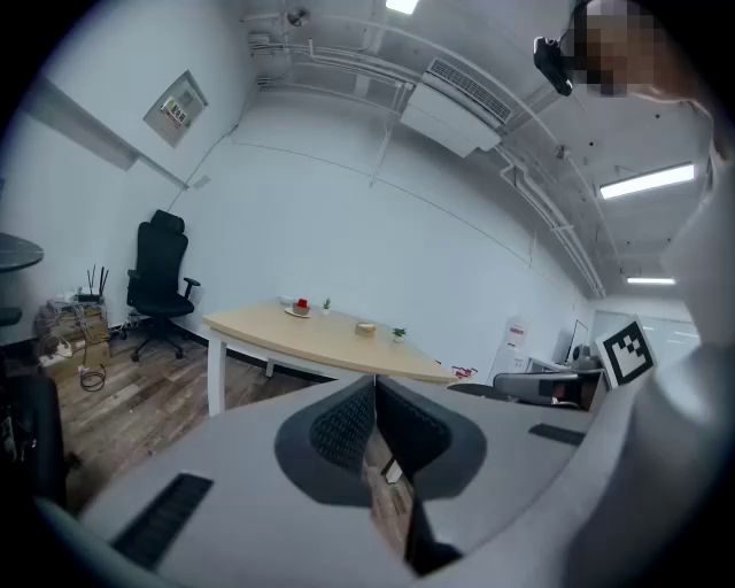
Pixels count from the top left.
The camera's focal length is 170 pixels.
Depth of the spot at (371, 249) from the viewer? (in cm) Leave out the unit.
163
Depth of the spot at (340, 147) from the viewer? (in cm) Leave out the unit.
151
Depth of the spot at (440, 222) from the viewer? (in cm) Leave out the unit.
179
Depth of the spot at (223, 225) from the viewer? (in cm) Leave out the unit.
131
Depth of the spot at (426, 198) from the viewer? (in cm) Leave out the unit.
174
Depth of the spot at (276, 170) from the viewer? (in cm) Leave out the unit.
139
